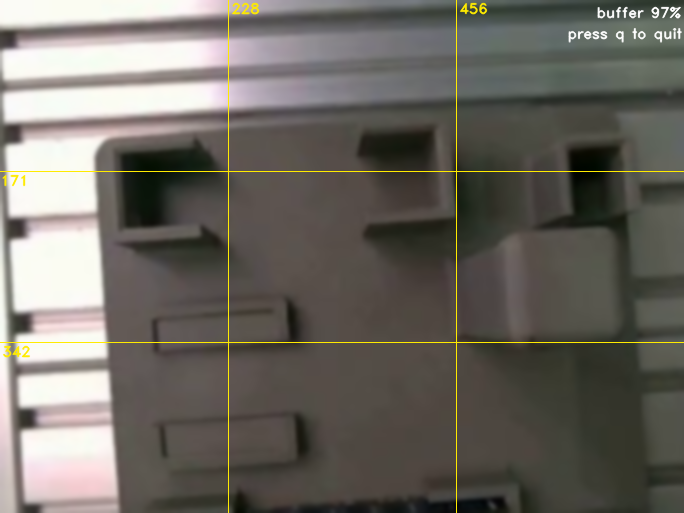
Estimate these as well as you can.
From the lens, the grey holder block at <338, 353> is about 0.34 metres away.
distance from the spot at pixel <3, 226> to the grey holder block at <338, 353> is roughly 0.15 metres
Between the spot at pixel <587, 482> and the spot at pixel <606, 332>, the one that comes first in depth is the spot at pixel <606, 332>.
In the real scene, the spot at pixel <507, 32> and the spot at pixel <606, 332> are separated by 0.19 metres, point to point.
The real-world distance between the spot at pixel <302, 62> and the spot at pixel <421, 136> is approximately 0.07 metres.
